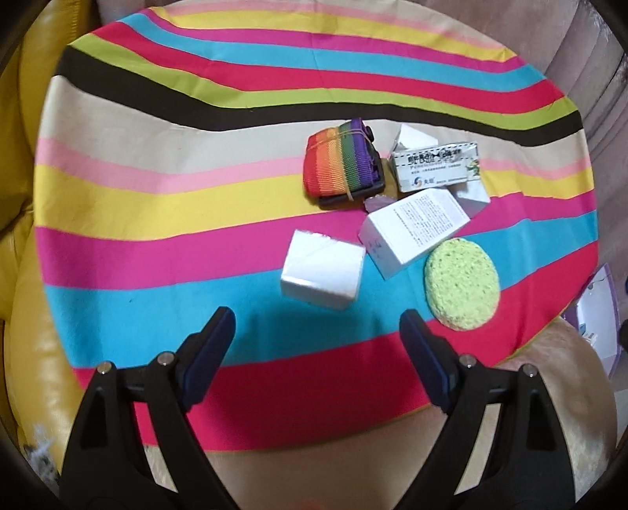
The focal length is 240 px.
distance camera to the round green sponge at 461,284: 16.8 cm.
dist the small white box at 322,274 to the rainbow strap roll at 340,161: 8.9 cm.
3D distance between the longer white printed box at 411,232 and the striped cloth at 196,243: 16.3 cm.
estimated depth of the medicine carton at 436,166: 16.8 cm.
